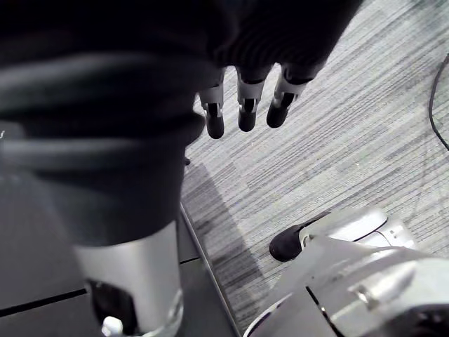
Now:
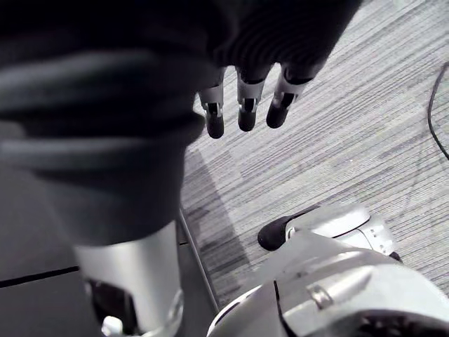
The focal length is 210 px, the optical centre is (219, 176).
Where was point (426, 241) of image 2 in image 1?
[444, 241]
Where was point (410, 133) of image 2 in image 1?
[414, 133]
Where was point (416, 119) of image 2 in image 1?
[418, 118]
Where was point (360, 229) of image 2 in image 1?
[379, 231]
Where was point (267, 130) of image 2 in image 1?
[270, 140]
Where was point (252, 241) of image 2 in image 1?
[263, 253]
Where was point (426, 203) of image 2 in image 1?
[438, 203]
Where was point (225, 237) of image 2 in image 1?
[236, 250]
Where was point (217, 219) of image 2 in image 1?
[226, 232]
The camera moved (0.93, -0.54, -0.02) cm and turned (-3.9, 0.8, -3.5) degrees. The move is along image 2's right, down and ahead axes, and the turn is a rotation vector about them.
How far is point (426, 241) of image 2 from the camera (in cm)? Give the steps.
In image 1: (444, 241)
Lens distortion: too large to triangulate
Depth ≈ 44.8 cm
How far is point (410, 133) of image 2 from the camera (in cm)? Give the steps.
In image 1: (414, 133)
Lens distortion: small
Corrected for the turn = (414, 133) rotated by (3.9, -0.8, 3.5) degrees = (414, 131)
Parallax in x = 414 - 410 = 4 px, too small to triangulate
Depth ≈ 48.7 cm
